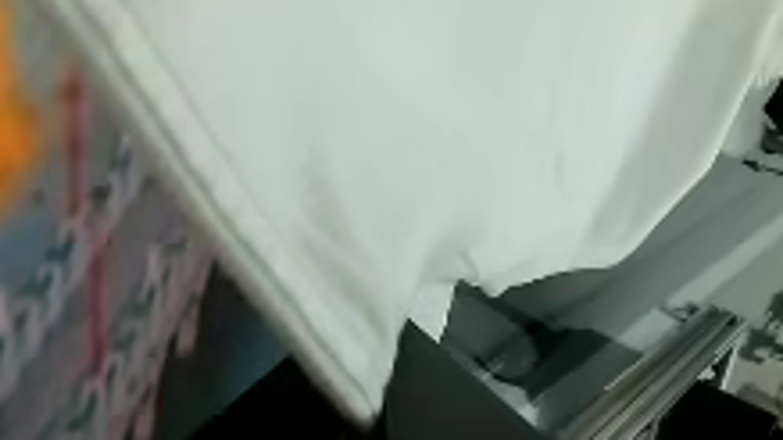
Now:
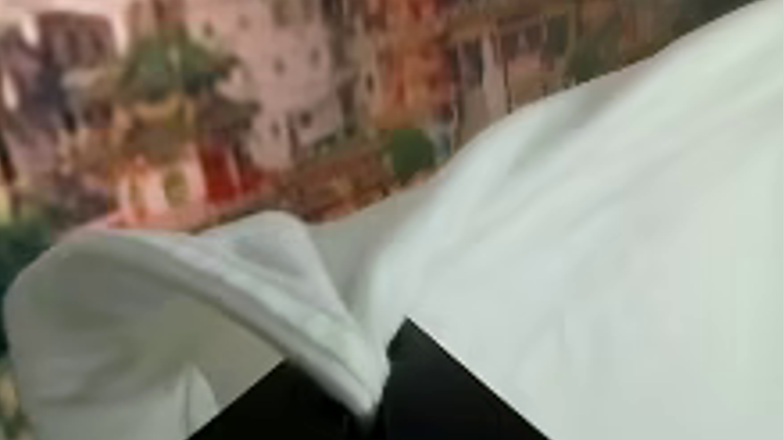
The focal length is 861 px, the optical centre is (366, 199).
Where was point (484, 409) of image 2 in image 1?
on the gripper
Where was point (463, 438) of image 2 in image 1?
on the gripper
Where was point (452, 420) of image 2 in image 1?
on the gripper
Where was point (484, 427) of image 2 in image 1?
on the gripper
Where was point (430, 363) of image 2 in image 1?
on the gripper
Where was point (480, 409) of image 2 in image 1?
on the gripper
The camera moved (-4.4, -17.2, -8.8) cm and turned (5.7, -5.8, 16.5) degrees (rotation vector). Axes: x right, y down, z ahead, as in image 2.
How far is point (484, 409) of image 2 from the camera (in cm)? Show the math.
Match in image 1: it moves with the camera, so can't triangulate
Depth by eye ≈ 12.4 cm
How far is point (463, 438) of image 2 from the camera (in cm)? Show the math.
Match in image 1: it moves with the camera, so can't triangulate
Depth by eye ≈ 11.9 cm
